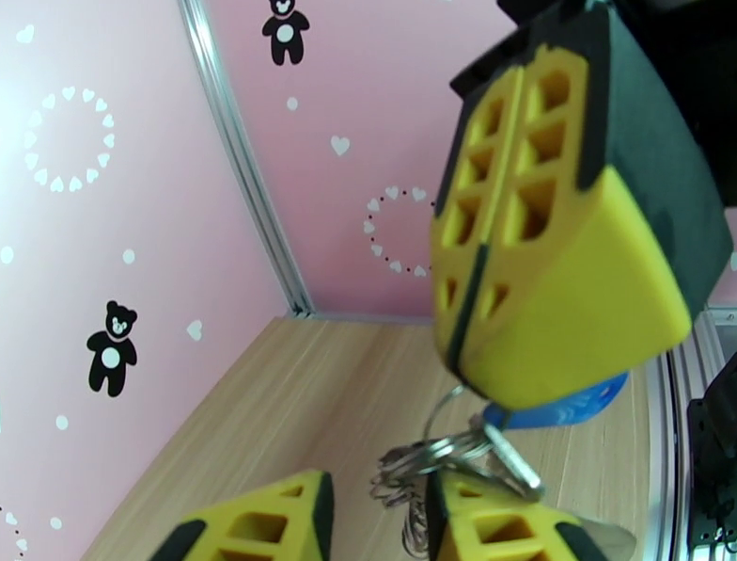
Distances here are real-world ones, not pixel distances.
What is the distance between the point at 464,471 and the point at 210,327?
676 mm

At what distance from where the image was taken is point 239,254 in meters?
0.741

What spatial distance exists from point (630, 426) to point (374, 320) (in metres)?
0.528

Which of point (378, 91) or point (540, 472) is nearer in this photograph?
point (540, 472)

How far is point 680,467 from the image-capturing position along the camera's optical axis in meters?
0.284

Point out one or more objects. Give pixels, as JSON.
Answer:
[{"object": "metal key", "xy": [510, 458]}, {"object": "blue tag", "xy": [567, 406]}]

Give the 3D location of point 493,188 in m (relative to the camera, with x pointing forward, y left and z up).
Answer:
(0.064, -0.021, 0.016)

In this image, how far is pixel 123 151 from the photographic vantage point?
0.519m

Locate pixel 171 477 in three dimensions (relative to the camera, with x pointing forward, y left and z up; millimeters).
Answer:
(491, 308, -301)

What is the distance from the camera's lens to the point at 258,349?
732 millimetres

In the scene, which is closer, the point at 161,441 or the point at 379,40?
the point at 379,40

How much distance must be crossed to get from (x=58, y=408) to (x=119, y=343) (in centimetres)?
15.6

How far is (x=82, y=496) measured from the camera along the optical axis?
0.402 meters

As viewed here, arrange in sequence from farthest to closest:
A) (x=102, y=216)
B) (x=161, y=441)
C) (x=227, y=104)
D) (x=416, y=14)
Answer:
(x=227, y=104), (x=161, y=441), (x=102, y=216), (x=416, y=14)

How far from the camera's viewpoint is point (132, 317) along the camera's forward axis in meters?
0.540

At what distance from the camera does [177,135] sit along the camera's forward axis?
60.9cm

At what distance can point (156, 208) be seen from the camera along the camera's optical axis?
1.915 ft
